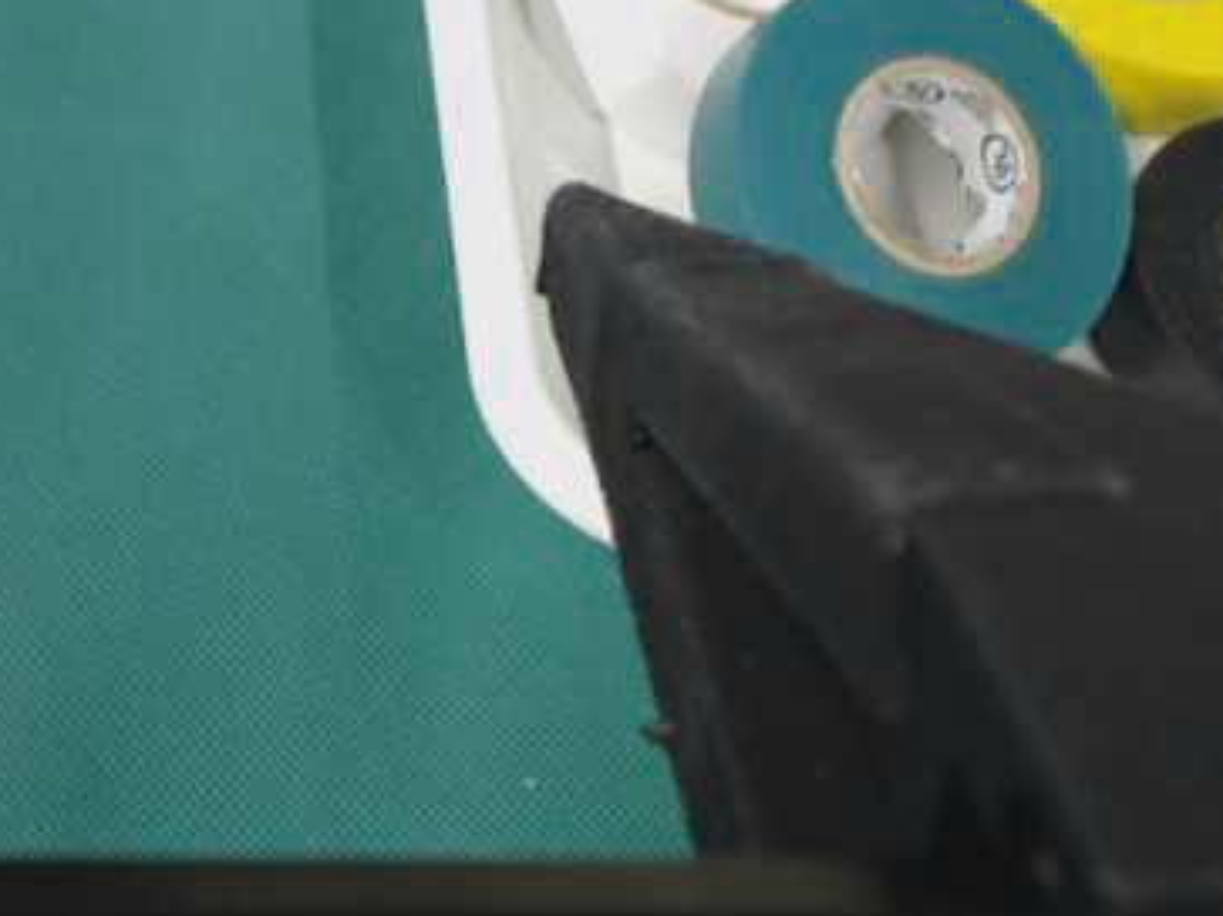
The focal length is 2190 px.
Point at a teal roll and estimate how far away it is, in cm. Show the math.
Position in the image: (904, 133)
Edges: (721, 62), (1130, 207)
Span in the image = sqrt((1130 - 721)^2 + (207 - 62)^2) = 434 px
Actual span ≈ 7.2 cm
Depth = focal length * actual span / span in the image = 2190 * 7.2 / 434 = 36.3 cm
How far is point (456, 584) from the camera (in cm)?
33.5
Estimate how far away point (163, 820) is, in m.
0.306
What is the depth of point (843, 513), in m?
0.097
